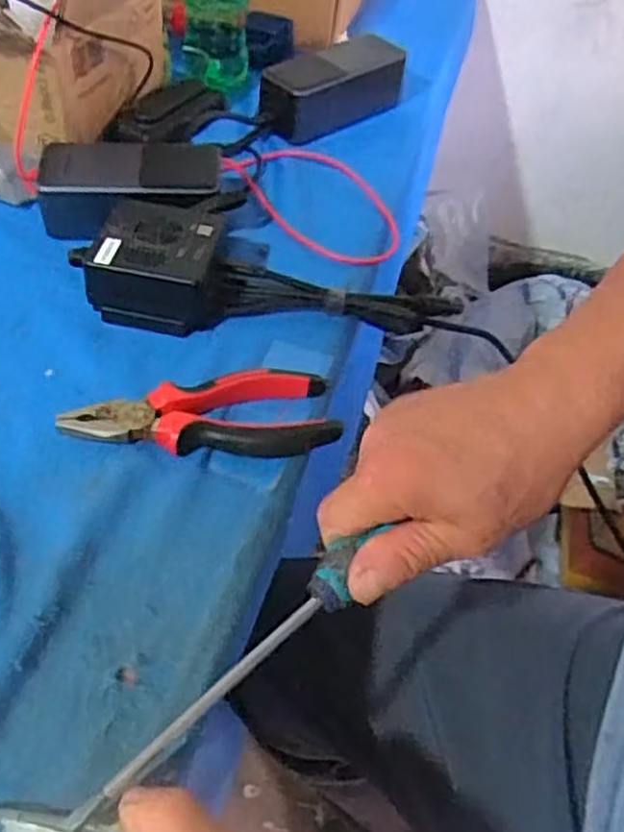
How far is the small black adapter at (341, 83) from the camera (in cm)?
64.6
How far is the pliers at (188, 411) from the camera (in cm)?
44.0
